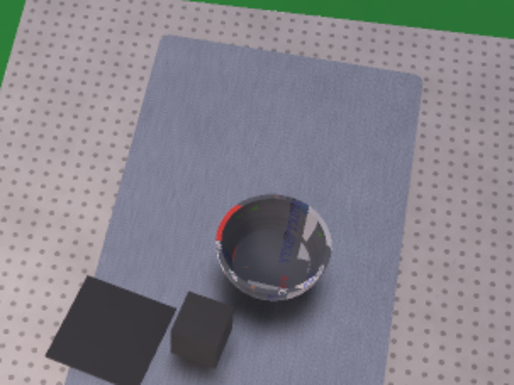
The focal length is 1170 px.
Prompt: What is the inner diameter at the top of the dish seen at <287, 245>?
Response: 9 cm

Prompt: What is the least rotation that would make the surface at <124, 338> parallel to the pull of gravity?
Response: 90°

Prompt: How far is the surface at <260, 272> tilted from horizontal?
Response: 0°

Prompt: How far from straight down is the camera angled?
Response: 33°

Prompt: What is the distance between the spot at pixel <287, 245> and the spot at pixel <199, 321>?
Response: 12 cm

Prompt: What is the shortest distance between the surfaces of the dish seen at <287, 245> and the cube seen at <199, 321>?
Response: 2 cm

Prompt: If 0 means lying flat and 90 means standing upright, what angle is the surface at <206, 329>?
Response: 0°

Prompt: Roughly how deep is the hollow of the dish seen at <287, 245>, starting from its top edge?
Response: 3 cm

